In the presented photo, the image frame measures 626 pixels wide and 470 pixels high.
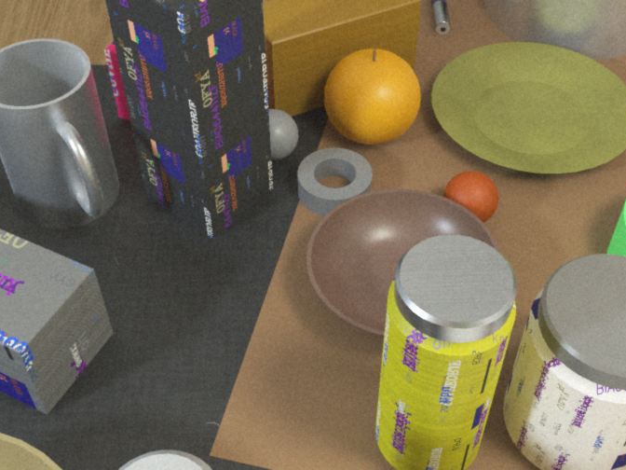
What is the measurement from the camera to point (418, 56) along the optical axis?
778mm

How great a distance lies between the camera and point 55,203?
24.48 inches

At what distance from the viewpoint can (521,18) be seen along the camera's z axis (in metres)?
0.772

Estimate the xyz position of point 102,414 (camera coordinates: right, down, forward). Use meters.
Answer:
(-0.130, 0.111, 0.538)

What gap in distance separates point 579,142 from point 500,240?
127mm

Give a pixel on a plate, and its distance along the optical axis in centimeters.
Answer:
(535, 107), 72.4 centimeters

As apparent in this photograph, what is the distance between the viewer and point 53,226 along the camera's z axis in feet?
2.098

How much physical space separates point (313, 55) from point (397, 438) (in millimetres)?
331

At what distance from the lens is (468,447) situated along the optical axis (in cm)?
48.1

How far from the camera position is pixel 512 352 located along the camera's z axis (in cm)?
56.6

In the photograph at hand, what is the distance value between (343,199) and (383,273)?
66 mm

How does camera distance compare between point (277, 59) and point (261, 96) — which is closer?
point (261, 96)

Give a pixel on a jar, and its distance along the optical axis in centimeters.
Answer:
[600,364], 42.5 centimeters

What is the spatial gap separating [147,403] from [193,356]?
43 millimetres

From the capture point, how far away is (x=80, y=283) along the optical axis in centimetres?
52.0

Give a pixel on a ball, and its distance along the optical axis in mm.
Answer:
(473, 193), 612 mm

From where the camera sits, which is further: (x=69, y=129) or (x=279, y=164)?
(x=279, y=164)

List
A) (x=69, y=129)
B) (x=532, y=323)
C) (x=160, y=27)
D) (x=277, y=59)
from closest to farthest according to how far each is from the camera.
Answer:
(x=532, y=323) → (x=160, y=27) → (x=69, y=129) → (x=277, y=59)

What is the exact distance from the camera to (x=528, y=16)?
765mm

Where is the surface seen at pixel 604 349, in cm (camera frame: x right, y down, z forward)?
(14.4, 5.7, 43.1)
